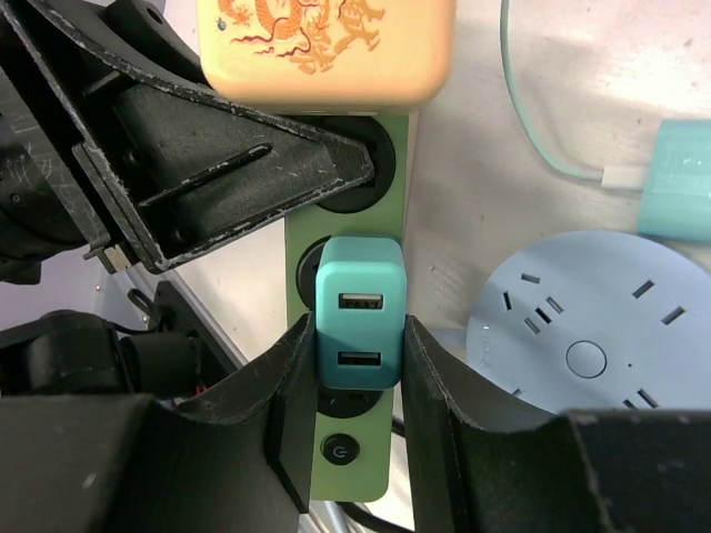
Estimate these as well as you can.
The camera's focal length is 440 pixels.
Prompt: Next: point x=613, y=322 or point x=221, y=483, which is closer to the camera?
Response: point x=221, y=483

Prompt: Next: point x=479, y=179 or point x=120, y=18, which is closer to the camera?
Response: point x=120, y=18

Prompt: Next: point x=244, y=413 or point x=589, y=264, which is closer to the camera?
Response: point x=244, y=413

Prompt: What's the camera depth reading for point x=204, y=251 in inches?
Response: 6.0

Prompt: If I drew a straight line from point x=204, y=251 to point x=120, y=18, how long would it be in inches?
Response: 4.1

